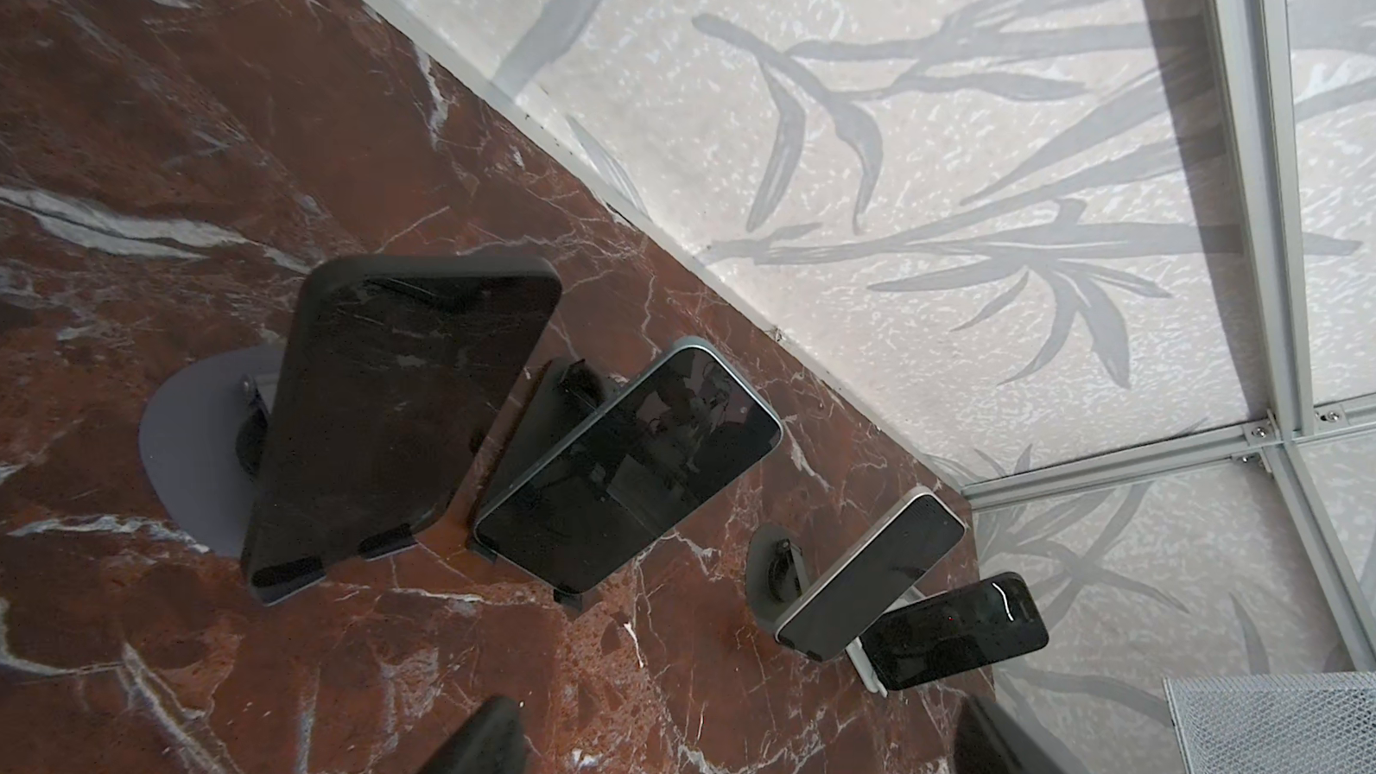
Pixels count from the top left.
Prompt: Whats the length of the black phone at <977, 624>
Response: 5.7 in

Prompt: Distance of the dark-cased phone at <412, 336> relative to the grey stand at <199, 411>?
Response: 5.6 in

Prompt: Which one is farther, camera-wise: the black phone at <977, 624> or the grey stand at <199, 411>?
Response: the black phone

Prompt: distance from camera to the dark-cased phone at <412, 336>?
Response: 6.4 in

